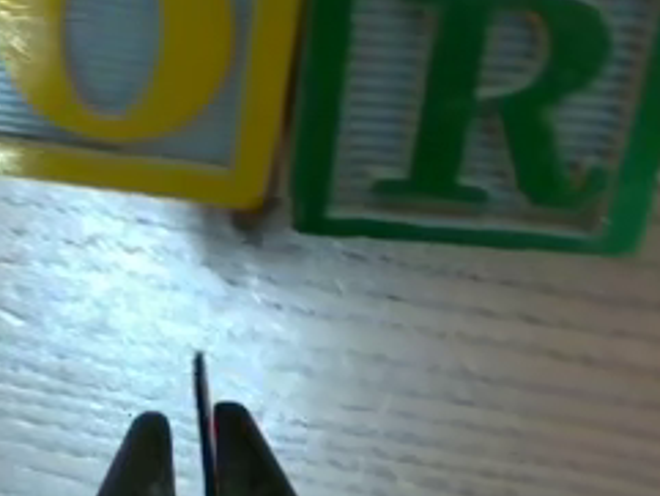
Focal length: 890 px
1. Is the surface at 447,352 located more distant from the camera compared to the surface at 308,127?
Yes
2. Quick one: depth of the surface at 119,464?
80 mm
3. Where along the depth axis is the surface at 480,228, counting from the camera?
78 mm
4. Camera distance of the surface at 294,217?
77 mm
